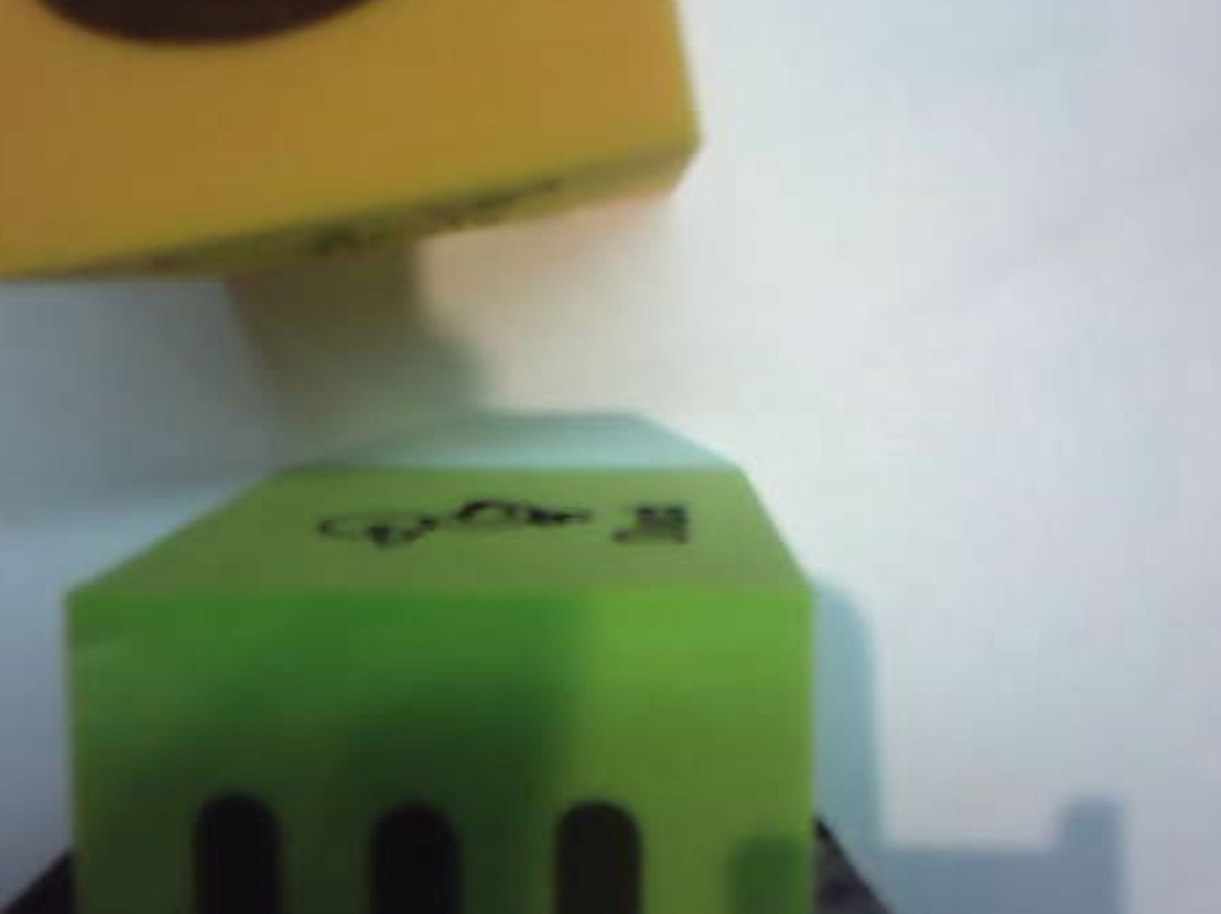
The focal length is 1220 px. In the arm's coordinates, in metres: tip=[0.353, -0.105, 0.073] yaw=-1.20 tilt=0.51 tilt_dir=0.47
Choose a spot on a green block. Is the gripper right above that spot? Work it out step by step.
Green block: pixel (499, 624)
Spot straight below the gripper: (466, 841)
Offset right in the image ≈ 0.004 m
Offset up in the image ≈ 0.020 m
Image right, in the arm's axes = (cos(yaw), sin(yaw)) = (cos(-1.20), sin(-1.20)) = (0.362, -0.932)
Image up, in the arm's axes = (-sin(yaw), cos(yaw)) = (0.932, 0.362)
Move = offset right * image right + offset up * image up = 0.004 * (0.362, -0.932) + 0.020 * (0.932, 0.362) = (0.020, 0.004) m
New position = tip + move = (0.353, -0.105) + (0.020, 0.004) = (0.373, -0.101) m
Distance to move = sqrt(0.020^2 + 0.004^2) = 0.02040 m
Lined up (within 0.02 m)? 0.02040 >= 0.02, so no
